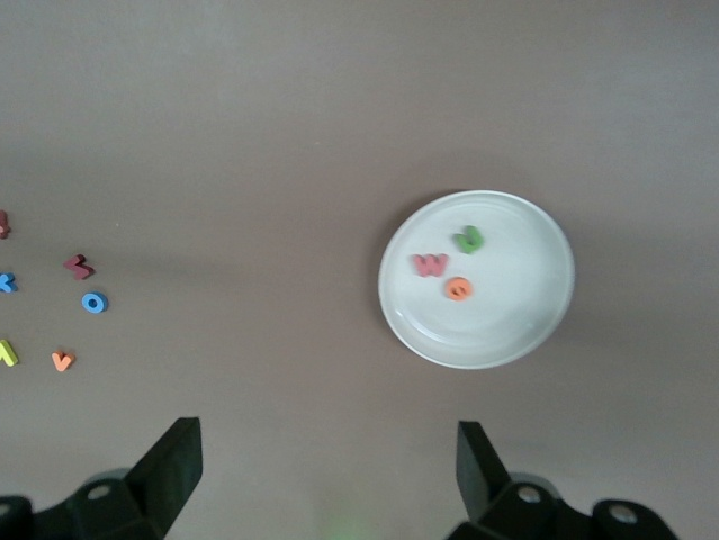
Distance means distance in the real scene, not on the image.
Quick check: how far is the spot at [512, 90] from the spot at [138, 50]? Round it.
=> approximately 36 centimeters
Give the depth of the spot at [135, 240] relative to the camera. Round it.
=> approximately 48 centimeters
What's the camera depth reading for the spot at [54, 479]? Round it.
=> approximately 60 centimeters
